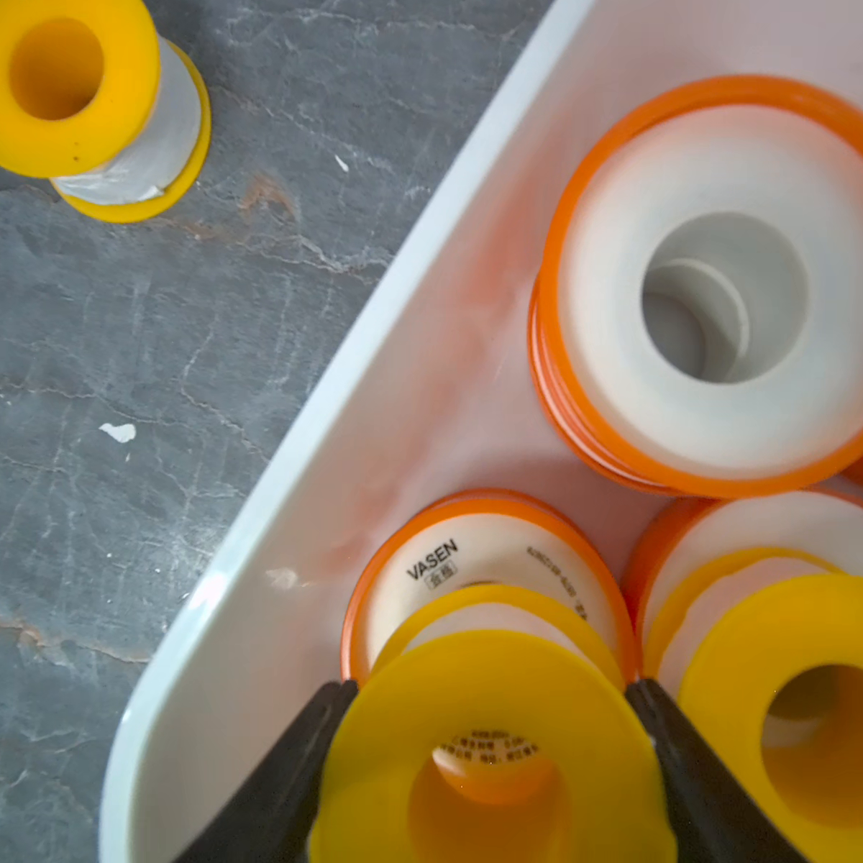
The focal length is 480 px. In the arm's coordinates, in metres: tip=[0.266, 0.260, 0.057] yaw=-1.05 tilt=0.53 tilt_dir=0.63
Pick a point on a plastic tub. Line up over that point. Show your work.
Plastic tub: at (380, 418)
Spot straight below the gripper: (502, 625)
Offset right in the image: about -0.022 m
Offset up in the image: about 0.053 m
Image right, in the arm's axes = (cos(yaw), sin(yaw)) = (cos(-1.05), sin(-1.05)) = (0.498, -0.867)
Image up, in the arm's axes = (-sin(yaw), cos(yaw)) = (0.867, 0.498)
Move = offset right * image right + offset up * image up = -0.022 * (0.498, -0.867) + 0.053 * (0.867, 0.498) = (0.035, 0.045) m
Goal = tip + move = (0.266, 0.260) + (0.035, 0.045) = (0.301, 0.305) m
Distance to move = sqrt(0.035^2 + 0.045^2) = 0.057 m
Already lined up (within 0.02 m)? 0.057 >= 0.02, so no
